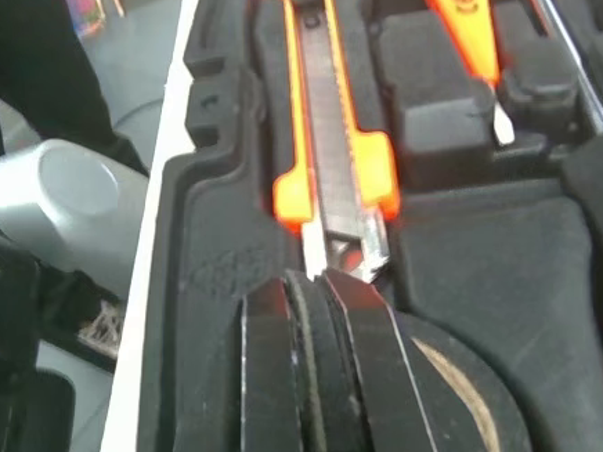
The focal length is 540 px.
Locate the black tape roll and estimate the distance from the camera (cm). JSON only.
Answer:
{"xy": [461, 413], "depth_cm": 6.6}

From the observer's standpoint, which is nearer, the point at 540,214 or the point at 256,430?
the point at 256,430

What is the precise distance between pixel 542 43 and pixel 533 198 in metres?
0.043

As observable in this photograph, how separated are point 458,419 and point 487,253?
4.8 centimetres

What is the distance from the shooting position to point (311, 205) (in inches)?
4.84

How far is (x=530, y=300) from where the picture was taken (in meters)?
0.100

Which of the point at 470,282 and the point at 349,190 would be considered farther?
the point at 349,190

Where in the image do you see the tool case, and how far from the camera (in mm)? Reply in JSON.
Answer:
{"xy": [205, 256], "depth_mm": 117}

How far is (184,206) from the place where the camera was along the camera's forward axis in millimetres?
124

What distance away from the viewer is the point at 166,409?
0.300ft

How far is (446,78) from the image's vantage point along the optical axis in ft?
0.461

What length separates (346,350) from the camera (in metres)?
0.073

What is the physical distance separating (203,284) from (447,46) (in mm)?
90

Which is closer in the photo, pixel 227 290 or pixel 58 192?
pixel 227 290

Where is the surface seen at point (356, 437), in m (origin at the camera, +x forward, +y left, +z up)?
(0.060, -0.006, -0.023)

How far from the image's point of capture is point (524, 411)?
90 millimetres

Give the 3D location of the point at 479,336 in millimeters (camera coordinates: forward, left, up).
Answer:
(98, -31, -20)

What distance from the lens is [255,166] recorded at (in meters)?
0.131

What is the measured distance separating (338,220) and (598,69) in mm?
73
